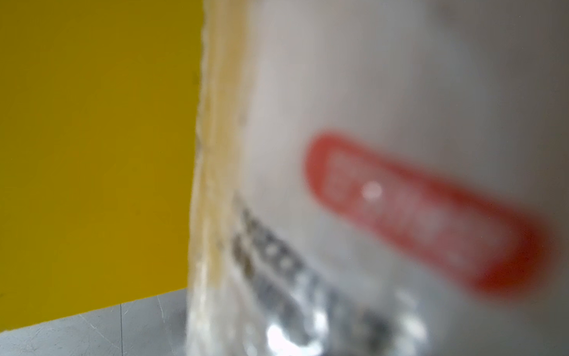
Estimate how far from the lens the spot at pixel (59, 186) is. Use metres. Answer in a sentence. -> From where the picture was taken, the spot at pixel (59, 186) is about 0.115 metres away.
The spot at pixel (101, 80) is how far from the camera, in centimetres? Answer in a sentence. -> The camera is separated from the spot at pixel (101, 80) by 11.6 centimetres.
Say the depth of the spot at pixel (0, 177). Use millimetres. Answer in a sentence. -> From where the picture was taken, the spot at pixel (0, 177) is about 102 millimetres away.
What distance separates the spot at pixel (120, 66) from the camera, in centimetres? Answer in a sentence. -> The spot at pixel (120, 66) lies at roughly 11.9 centimetres from the camera.
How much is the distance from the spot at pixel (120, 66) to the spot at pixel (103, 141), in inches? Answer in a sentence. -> The Euclidean distance from the spot at pixel (120, 66) to the spot at pixel (103, 141) measures 1.4 inches.
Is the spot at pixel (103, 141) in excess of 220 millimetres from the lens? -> nope
